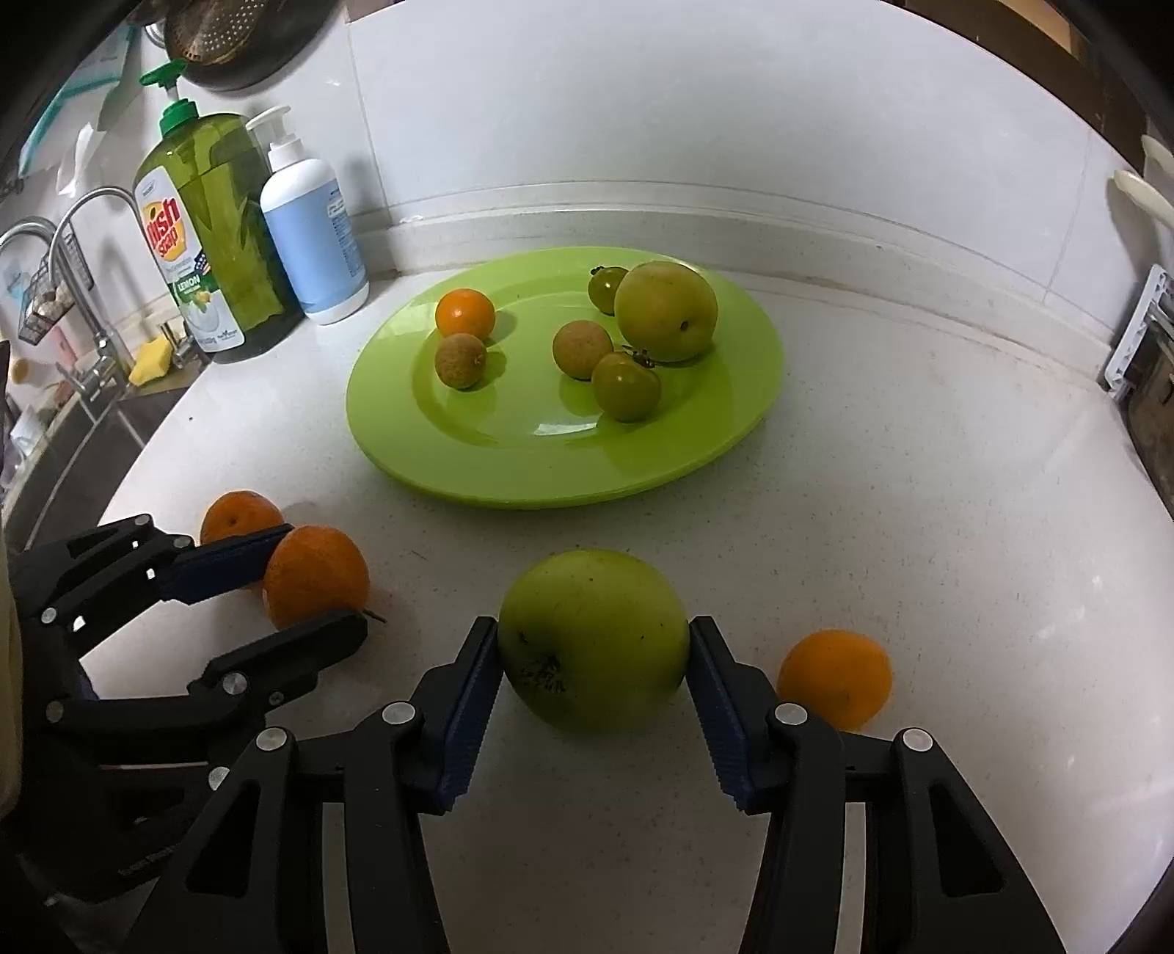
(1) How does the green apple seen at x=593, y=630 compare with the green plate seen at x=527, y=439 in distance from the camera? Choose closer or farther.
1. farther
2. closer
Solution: 2
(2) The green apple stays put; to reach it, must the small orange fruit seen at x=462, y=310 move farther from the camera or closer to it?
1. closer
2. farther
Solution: 1
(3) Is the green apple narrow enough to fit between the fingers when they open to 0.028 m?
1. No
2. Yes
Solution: 1
